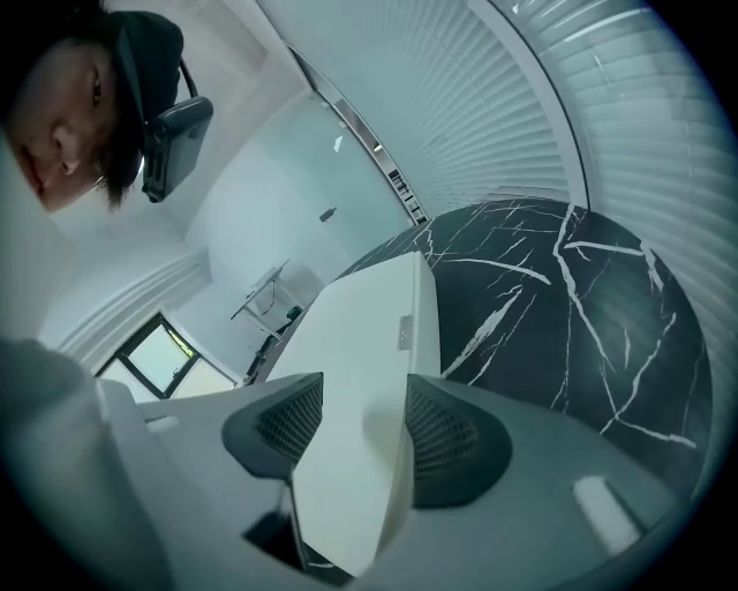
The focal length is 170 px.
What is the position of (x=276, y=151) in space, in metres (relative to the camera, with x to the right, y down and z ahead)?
(-1.031, -1.584, 1.575)

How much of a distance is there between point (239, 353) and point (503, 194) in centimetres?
345.3

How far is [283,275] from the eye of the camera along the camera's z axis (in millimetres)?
2429

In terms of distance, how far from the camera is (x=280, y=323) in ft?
9.558

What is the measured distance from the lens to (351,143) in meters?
1.579

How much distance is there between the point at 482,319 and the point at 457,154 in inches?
20.88

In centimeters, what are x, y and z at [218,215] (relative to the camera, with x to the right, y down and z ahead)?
(-213.2, -107.7, 198.0)

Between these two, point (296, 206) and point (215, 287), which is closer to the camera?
point (296, 206)

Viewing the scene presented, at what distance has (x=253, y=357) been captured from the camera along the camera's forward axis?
2604 mm

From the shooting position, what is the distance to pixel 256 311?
277.2 centimetres

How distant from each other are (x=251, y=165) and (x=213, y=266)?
173.9 centimetres

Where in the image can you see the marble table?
[577,312]

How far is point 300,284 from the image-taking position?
8.220 feet

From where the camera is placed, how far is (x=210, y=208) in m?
1.928

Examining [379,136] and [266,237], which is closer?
[379,136]

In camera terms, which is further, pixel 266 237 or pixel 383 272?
pixel 266 237

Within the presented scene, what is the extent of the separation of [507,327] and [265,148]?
2.553m

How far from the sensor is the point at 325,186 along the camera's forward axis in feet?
5.846
